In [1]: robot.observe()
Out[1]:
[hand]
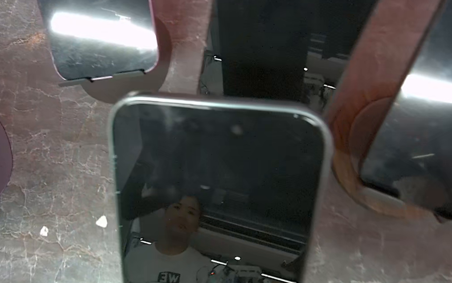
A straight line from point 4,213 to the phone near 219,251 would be 0.22 meters long.
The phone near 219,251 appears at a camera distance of 0.11 meters.
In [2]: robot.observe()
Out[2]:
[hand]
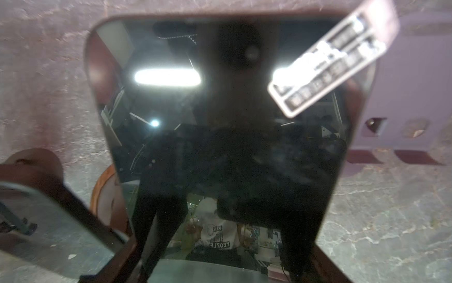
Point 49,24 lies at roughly 0.21 meters from the camera.
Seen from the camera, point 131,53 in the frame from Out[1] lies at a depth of 0.19 meters.
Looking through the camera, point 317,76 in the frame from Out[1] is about 0.16 meters away.
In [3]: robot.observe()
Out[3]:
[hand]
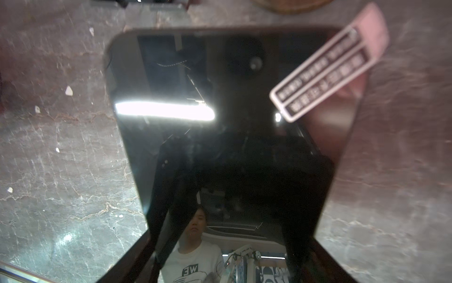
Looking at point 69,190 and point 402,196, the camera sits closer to point 402,196.
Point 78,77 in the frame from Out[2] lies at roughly 0.20 meters from the camera.
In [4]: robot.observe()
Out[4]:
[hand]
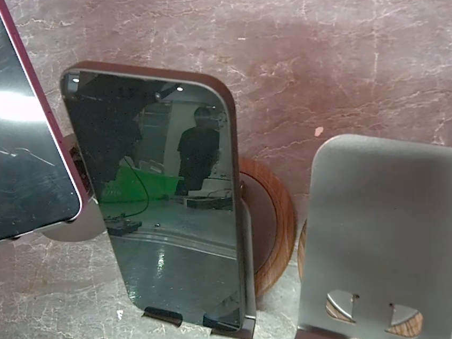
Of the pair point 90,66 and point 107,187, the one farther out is point 107,187.
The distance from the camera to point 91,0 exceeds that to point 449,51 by 0.11 meters.
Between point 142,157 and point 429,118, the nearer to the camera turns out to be point 142,157.
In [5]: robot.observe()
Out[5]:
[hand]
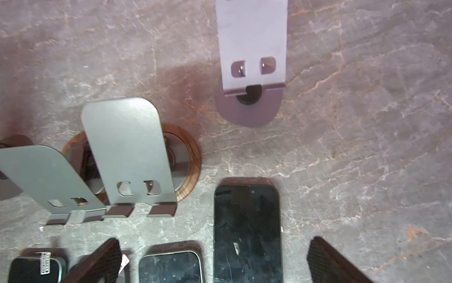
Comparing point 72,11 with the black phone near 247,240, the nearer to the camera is the black phone near 247,240.
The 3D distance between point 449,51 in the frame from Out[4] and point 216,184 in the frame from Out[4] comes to 0.20 meters.
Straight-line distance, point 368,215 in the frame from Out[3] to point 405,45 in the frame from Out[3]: 0.11 meters.
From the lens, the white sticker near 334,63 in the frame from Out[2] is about 0.04 meters away.
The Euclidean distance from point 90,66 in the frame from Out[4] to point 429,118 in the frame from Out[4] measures 0.21 meters.
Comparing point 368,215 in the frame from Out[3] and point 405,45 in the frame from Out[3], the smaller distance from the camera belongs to point 405,45 in the frame from Out[3].
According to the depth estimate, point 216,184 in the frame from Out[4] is 0.15 meters from the camera.
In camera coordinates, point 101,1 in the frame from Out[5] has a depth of 0.29 meters.
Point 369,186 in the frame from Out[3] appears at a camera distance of 0.12 meters.
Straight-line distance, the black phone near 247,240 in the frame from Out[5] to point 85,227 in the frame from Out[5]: 0.20 meters.
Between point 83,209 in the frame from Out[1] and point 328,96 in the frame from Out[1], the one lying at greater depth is point 83,209 in the frame from Out[1].
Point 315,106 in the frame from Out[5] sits 0.24 meters from the camera.
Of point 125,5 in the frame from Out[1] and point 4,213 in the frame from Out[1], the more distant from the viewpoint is point 4,213 in the frame from Out[1].
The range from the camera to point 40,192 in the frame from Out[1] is 0.23 meters.
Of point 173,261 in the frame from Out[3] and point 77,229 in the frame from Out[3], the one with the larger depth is point 77,229 in the frame from Out[3].
